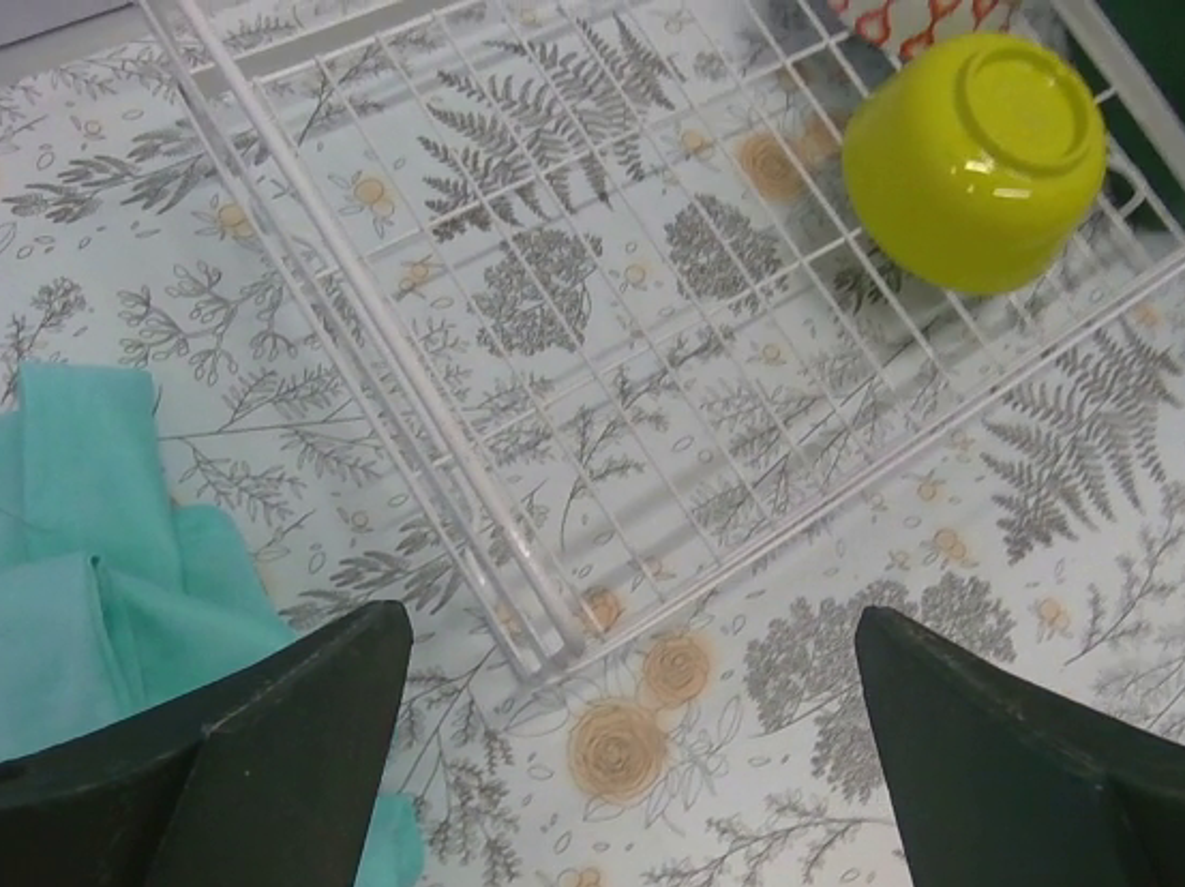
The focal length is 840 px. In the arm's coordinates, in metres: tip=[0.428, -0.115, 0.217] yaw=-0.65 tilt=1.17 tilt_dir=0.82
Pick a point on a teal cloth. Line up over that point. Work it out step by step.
Teal cloth: at (138, 590)
Going straight down, the gripper lands at: (544, 689)
Error right in the picture ≈ -0.130 m
Error up in the picture ≈ 0.028 m
Picture right, in the arm's axes = (cos(yaw), sin(yaw)) = (cos(-0.65), sin(-0.65)) = (0.796, -0.605)
Picture up, in the arm's axes = (-sin(yaw), cos(yaw)) = (0.605, 0.796)
Move = error right * picture right + error up * picture up = -0.130 * (0.796, -0.605) + 0.028 * (0.605, 0.796) = (-0.087, 0.101) m
Target = tip + move = (0.428, -0.115) + (-0.087, 0.101) = (0.341, -0.014) m
Length of the move = sqrt((-0.087)^2 + 0.101^2) = 0.133 m
Lined up to begin with (within 0.02 m)? 0.133 >= 0.02, so no
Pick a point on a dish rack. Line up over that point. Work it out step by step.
Dish rack: at (558, 226)
Going straight down, the gripper lands at: (544, 689)
Error right in the picture ≈ 0.005 m
Error up in the picture ≈ 0.212 m
Picture right, in the arm's axes = (cos(yaw), sin(yaw)) = (cos(-0.65), sin(-0.65)) = (0.796, -0.605)
Picture up, in the arm's axes = (-sin(yaw), cos(yaw)) = (0.605, 0.796)
Move = error right * picture right + error up * picture up = 0.005 * (0.796, -0.605) + 0.212 * (0.605, 0.796) = (0.132, 0.166) m
Target = tip + move = (0.428, -0.115) + (0.132, 0.166) = (0.560, 0.051) m
Length of the move = sqrt(0.132^2 + 0.166^2) = 0.212 m
Lined up to begin with (within 0.02 m)? 0.212 >= 0.02, so no
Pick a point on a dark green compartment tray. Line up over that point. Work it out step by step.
Dark green compartment tray: at (1177, 41)
Going straight down, the gripper lands at: (544, 689)
Error right in the picture ≈ 0.281 m
Error up in the picture ≈ 0.301 m
Picture right, in the arm's axes = (cos(yaw), sin(yaw)) = (cos(-0.65), sin(-0.65)) = (0.796, -0.605)
Picture up, in the arm's axes = (-sin(yaw), cos(yaw)) = (0.605, 0.796)
Move = error right * picture right + error up * picture up = 0.281 * (0.796, -0.605) + 0.301 * (0.605, 0.796) = (0.406, 0.070) m
Target = tip + move = (0.428, -0.115) + (0.406, 0.070) = (0.834, -0.045) m
Length of the move = sqrt(0.406^2 + 0.070^2) = 0.412 m
Lined up to begin with (within 0.02 m)? 0.412 >= 0.02, so no
